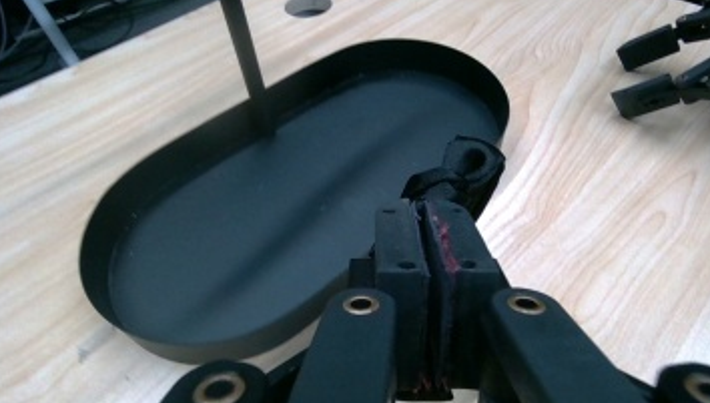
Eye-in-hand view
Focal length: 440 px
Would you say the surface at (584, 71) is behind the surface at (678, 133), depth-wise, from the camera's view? yep
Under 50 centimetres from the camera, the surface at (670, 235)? yep
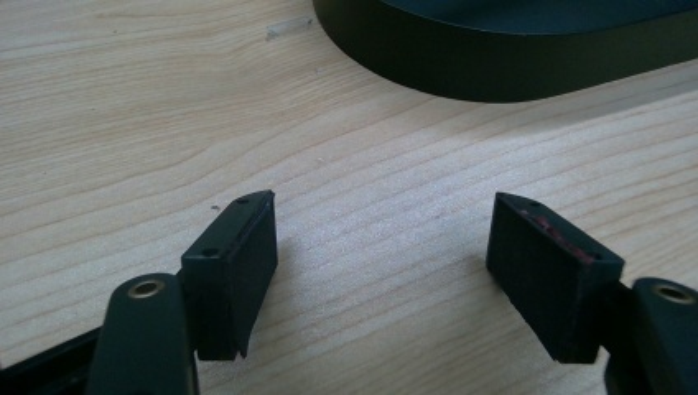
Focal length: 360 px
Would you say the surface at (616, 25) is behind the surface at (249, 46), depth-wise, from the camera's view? nope
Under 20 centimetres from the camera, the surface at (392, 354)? yep
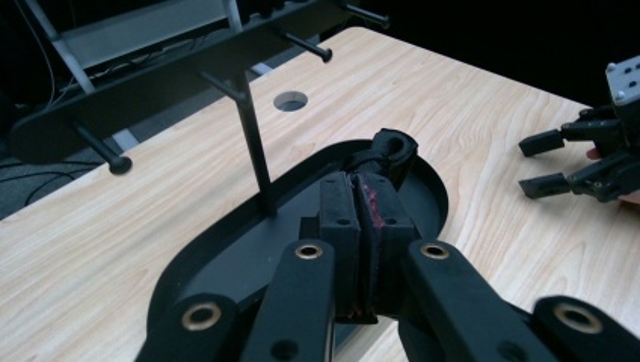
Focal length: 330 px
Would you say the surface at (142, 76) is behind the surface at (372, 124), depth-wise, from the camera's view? nope
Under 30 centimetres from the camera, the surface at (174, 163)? nope
